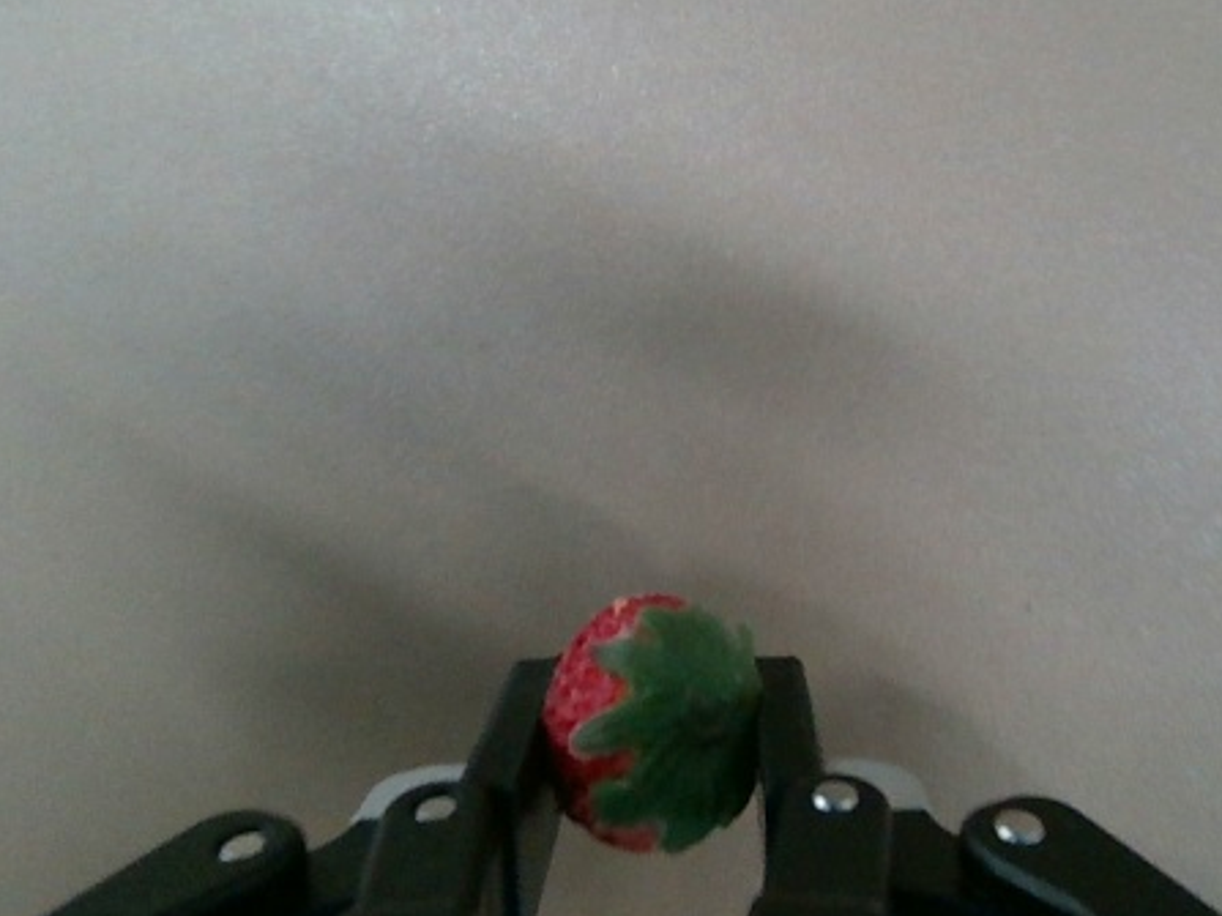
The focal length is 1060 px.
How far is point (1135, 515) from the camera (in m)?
0.175
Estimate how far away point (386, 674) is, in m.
0.200
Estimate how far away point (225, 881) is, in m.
0.103
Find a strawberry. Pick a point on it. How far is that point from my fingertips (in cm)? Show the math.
Where the fingertips would meet: at (658, 717), depth ≈ 16.4 cm
Strawberry: at (652, 698), depth ≈ 13.6 cm
Forward = object depth − fingertip depth = 13.6 − 16.4 = -2.8 cm
Right of the fingertips ≈ 0.1 cm
Down from the fingertips ≈ -1.2 cm
Total distance = √(forward² + right² + down²) = √((-2.8)² + 0.1² + (-1.2)²) = 3.0 cm
